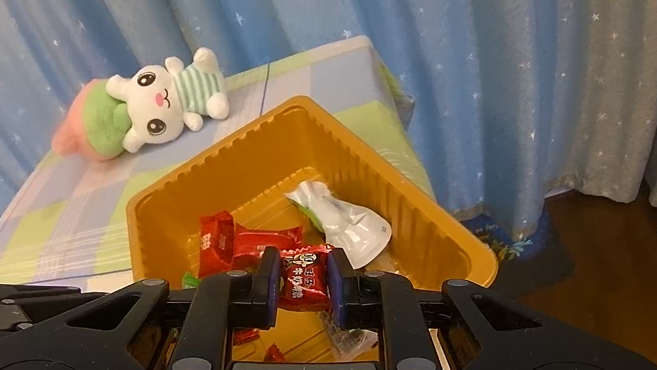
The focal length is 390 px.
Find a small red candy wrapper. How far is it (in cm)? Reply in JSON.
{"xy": [303, 264], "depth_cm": 12.8}
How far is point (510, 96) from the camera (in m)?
0.73
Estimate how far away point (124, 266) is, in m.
0.40
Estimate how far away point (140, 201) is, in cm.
35.7
